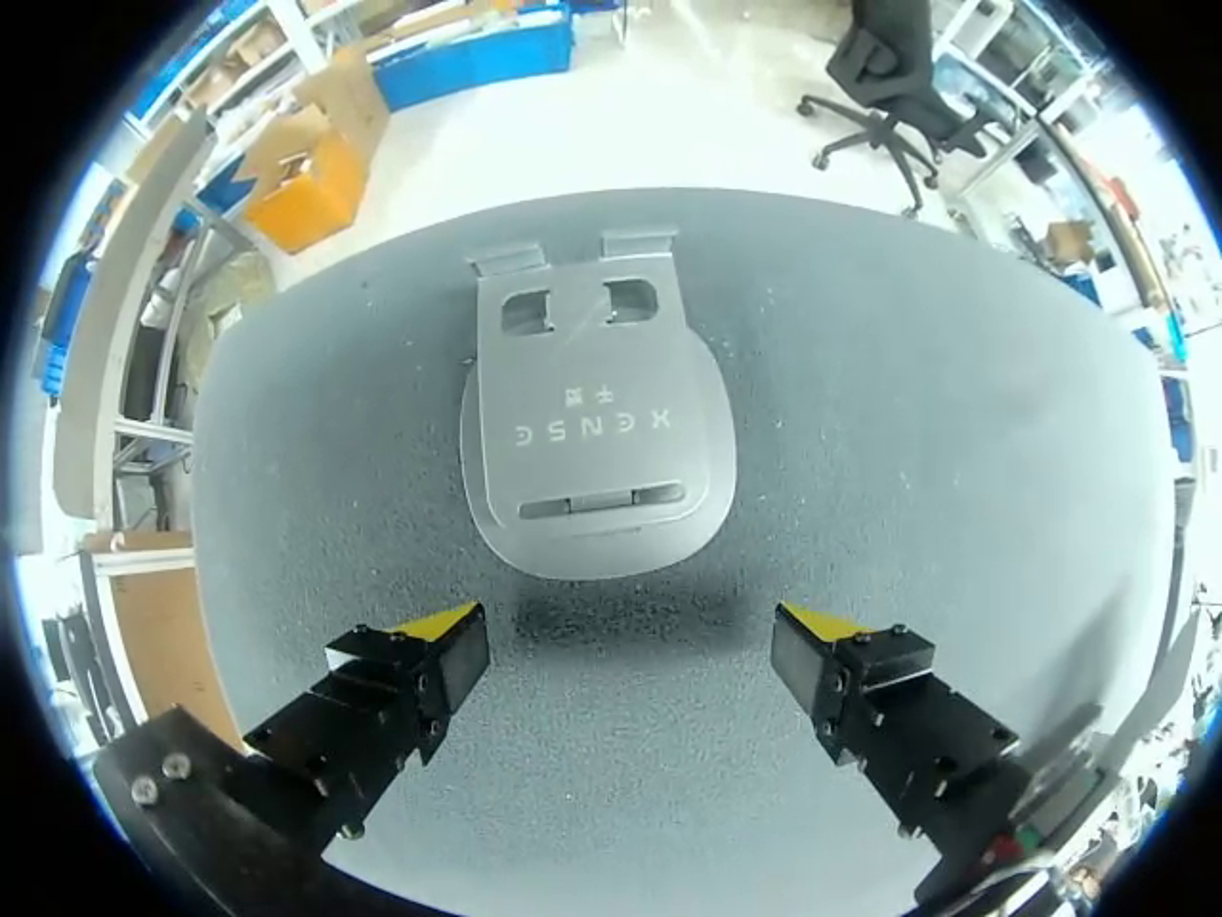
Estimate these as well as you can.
Q1. From this photo, how wide is the grey phone stand at (594,449)? Reply in plain English.
A1. 86mm or so.

